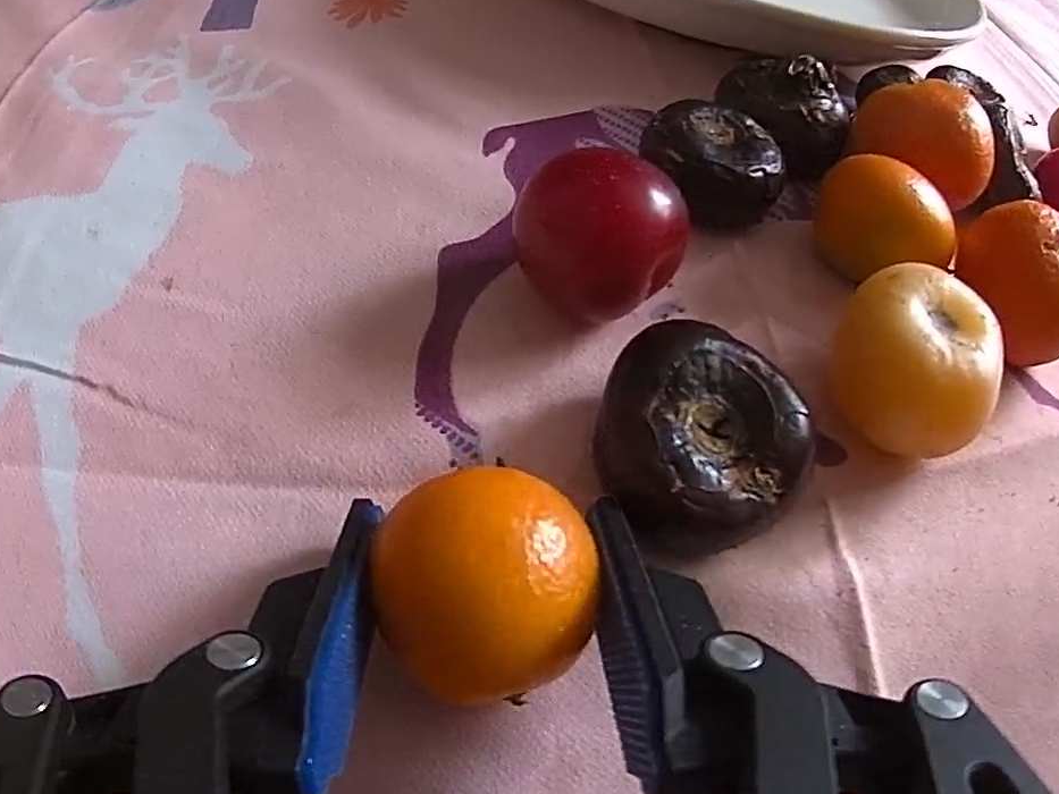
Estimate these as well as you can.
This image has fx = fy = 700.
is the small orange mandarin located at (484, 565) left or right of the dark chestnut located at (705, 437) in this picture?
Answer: left
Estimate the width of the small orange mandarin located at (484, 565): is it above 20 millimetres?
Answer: yes
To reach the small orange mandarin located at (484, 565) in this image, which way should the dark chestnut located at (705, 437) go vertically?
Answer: down
